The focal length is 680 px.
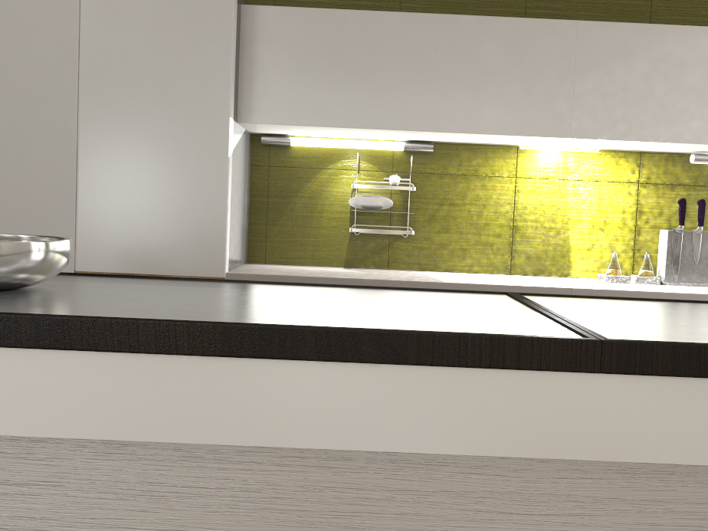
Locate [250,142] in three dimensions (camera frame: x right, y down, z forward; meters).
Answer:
(-0.43, -0.52, 2.84)

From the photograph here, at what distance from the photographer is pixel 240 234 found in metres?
2.69

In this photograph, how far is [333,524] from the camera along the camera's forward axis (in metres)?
1.31

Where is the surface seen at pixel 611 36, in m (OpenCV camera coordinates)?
(0.95, -0.84, 2.48)

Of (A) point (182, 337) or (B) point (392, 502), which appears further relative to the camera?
(B) point (392, 502)

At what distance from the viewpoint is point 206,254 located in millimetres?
2421

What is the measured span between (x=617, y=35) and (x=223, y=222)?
1596 millimetres

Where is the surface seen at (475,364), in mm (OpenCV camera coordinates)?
(191, 155, 1069)

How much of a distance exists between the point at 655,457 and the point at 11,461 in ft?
3.79

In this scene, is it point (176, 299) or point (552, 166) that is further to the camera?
point (552, 166)

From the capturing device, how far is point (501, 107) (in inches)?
98.4

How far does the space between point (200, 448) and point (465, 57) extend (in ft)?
5.82

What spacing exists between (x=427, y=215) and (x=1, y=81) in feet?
5.49

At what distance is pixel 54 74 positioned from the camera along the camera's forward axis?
237 centimetres

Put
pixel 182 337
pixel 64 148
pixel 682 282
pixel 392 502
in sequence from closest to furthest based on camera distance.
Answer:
pixel 182 337 → pixel 392 502 → pixel 64 148 → pixel 682 282

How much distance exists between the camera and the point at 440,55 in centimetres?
249

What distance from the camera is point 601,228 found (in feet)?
9.39

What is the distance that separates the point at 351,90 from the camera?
250cm

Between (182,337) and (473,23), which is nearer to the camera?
(182,337)

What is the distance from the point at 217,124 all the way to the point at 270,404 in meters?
1.53

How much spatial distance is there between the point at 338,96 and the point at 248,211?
2.17 feet

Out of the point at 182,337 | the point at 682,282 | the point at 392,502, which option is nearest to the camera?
the point at 182,337

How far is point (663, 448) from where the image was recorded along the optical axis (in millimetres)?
1081
